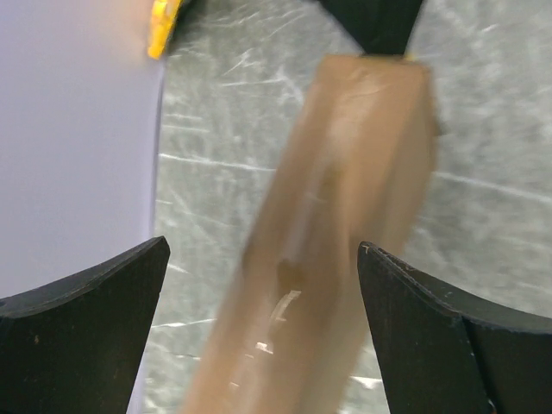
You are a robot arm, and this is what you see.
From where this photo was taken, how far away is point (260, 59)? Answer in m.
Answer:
about 0.448 m
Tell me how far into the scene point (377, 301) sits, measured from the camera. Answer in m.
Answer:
about 0.122 m
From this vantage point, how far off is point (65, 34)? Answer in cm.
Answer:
about 39.6 cm
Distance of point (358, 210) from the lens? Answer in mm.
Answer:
about 169 mm
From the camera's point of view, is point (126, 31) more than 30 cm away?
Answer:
yes
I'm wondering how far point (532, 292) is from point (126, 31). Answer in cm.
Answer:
about 57.4 cm
